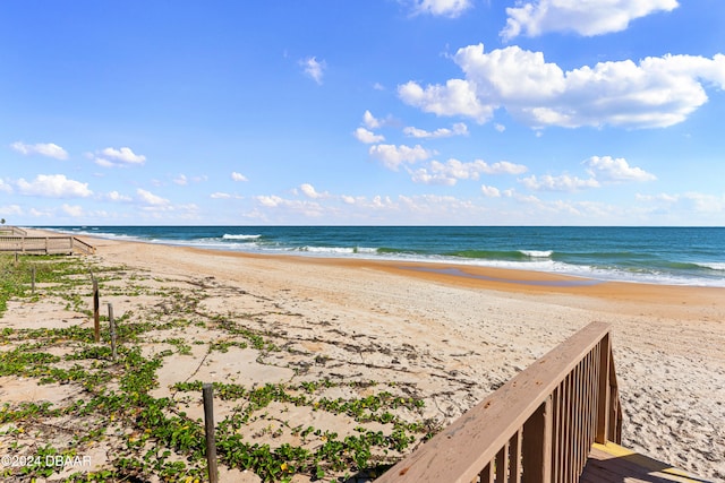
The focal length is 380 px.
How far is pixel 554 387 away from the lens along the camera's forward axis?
2025 millimetres

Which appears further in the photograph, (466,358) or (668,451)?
(466,358)

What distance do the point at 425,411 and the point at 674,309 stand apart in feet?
42.9

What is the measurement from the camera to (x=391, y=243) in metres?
58.1

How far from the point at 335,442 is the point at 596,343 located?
9.95ft

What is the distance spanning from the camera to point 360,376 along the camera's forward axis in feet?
21.3

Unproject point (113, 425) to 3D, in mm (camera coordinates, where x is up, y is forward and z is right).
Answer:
(-2215, 4570, -2983)

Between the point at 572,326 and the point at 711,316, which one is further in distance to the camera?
the point at 711,316

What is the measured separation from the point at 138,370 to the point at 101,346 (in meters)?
1.56

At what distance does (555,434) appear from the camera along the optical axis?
7.44 feet

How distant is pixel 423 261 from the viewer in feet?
103

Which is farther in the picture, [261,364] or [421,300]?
[421,300]

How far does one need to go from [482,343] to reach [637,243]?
56963 millimetres

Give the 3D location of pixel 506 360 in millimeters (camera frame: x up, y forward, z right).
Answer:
(-2400, 7688, 2914)

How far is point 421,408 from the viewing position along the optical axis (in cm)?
545

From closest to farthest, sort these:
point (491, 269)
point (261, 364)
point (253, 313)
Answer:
point (261, 364) < point (253, 313) < point (491, 269)

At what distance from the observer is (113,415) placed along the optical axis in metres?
4.79

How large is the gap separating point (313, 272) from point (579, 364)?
62.8ft

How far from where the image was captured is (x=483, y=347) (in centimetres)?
837

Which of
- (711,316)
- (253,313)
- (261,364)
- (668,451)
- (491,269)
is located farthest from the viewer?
(491,269)

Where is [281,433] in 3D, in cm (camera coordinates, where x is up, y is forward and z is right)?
(-234, 462, -98)

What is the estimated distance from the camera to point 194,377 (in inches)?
242

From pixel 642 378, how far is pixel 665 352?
2.38 meters
